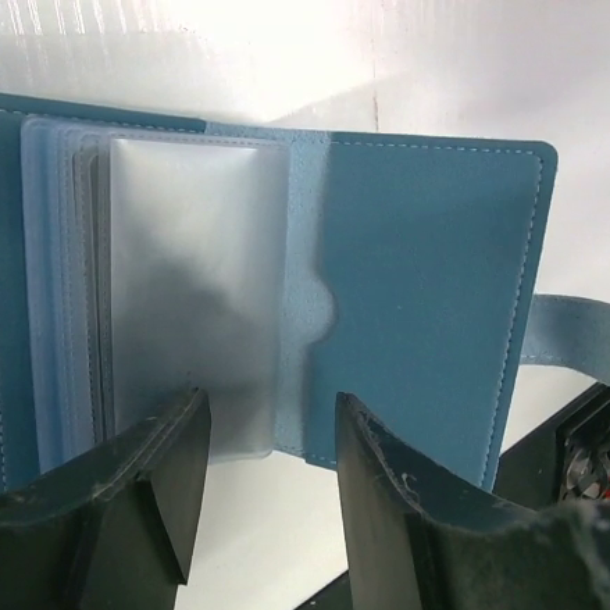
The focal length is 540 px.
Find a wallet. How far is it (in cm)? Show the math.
Position in the image: (275, 270)
Edge pixels: (314, 131), (317, 464)
Span in the image = √((317 - 314)² + (464 - 131)²) = 333 px
Real span ≈ 10.4 cm
Distance = focal length · real span / span in the image = 540 · 10.4 / 333 = 16.9 cm
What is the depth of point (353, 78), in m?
0.17
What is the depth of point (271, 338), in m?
0.17
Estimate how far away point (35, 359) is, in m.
0.14
